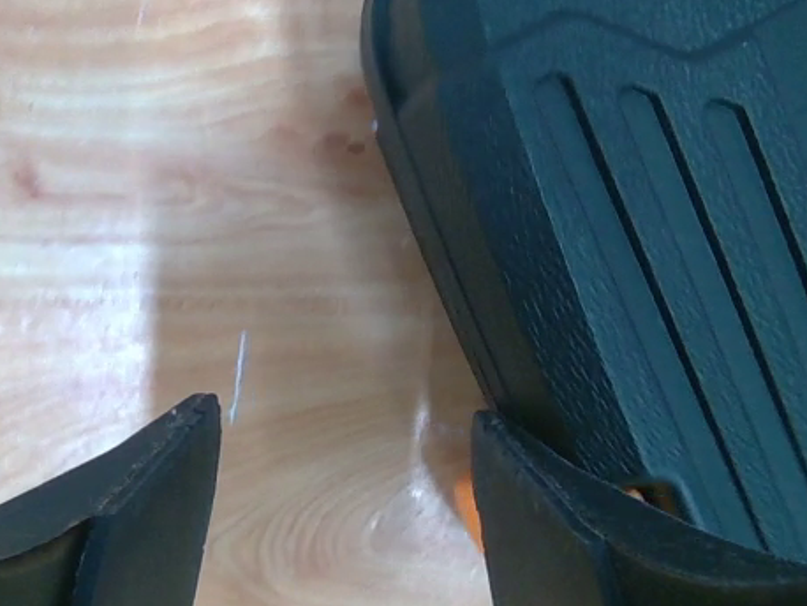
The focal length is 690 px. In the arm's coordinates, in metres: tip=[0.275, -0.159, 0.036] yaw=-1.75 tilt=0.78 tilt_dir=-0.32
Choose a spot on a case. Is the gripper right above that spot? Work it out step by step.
Case: at (654, 169)
Going straight down, the gripper lands at: (332, 398)
Offset right in the image ≈ 0.042 m
Offset up in the image ≈ 0.049 m
Image right, in the arm's axes = (cos(yaw), sin(yaw)) = (cos(-1.75), sin(-1.75)) = (-0.178, -0.984)
Image up, in the arm's axes = (-sin(yaw), cos(yaw)) = (0.984, -0.178)
Move = offset right × image right + offset up × image up = 0.042 × (-0.178, -0.984) + 0.049 × (0.984, -0.178) = (0.041, -0.050) m
New position = tip + move = (0.275, -0.159) + (0.041, -0.050) = (0.316, -0.209) m
Distance to move = √(0.041² + (-0.050)²) = 0.065 m
Lined up (within 0.02 m)? 0.065 ≥ 0.02, so no
